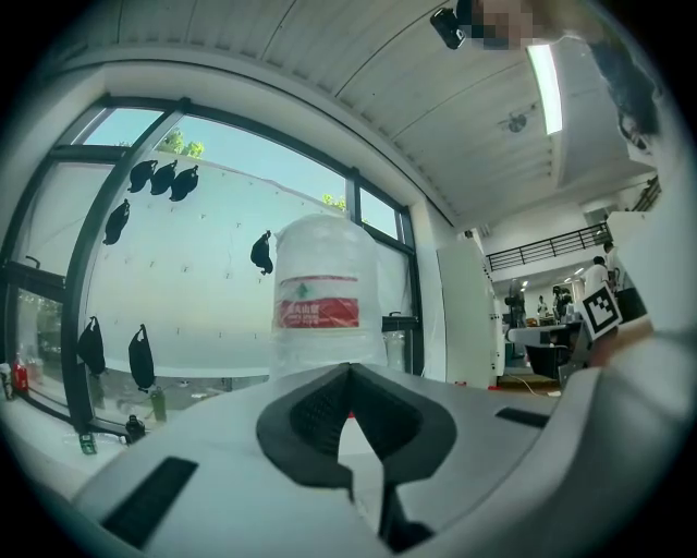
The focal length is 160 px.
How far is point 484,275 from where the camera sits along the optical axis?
125.2cm

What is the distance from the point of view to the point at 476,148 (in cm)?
127.3

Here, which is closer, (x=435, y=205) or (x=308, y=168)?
(x=308, y=168)

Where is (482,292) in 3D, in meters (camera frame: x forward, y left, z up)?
(1.228, -1.221, -0.112)

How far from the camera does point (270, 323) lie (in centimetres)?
86.4

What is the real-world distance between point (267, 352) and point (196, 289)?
50.5 cm

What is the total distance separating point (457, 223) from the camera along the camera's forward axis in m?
2.475

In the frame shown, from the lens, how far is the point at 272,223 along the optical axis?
0.985 metres

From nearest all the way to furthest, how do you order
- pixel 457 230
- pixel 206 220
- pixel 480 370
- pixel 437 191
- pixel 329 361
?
pixel 329 361
pixel 206 220
pixel 480 370
pixel 437 191
pixel 457 230

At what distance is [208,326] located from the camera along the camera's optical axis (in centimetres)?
66.4

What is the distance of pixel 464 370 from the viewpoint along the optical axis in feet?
4.041

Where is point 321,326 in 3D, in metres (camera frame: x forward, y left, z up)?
(0.289, 0.046, -0.084)

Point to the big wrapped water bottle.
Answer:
(325, 300)

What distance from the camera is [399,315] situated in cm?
153.5

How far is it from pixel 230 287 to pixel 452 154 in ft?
8.157

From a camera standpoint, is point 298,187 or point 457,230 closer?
point 298,187

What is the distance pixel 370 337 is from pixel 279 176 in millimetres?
1325

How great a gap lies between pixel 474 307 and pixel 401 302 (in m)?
0.699
